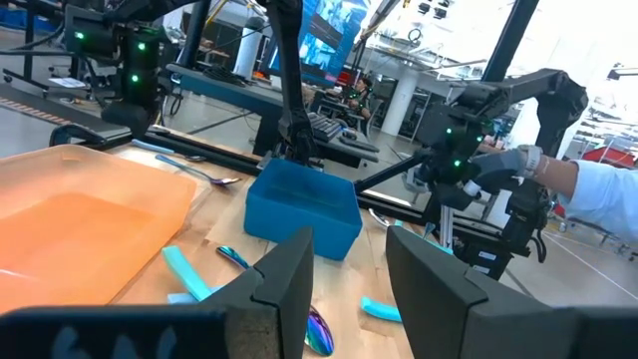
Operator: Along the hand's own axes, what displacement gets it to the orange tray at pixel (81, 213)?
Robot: 324 millimetres left, 125 millimetres down and 279 millimetres forward.
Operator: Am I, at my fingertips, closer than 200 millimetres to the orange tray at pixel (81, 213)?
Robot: No.
